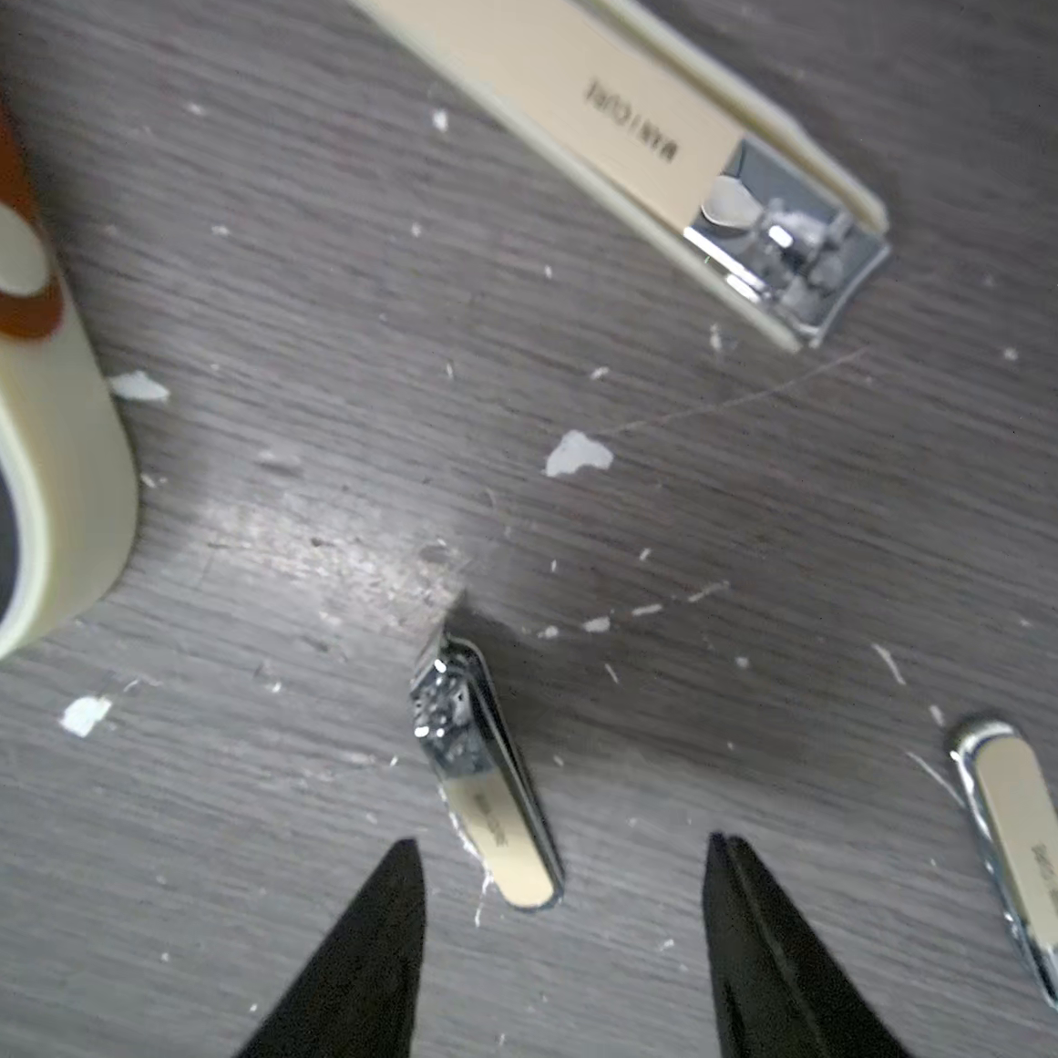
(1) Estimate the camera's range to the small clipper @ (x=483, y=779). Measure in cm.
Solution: About 11.4 centimetres.
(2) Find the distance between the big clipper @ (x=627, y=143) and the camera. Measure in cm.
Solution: Estimated at 7.8 centimetres.
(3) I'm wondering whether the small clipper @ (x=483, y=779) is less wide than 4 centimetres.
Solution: yes
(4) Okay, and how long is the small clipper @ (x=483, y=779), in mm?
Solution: 56 millimetres or so.
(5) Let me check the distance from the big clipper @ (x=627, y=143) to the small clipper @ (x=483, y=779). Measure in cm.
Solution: ~10.0 centimetres
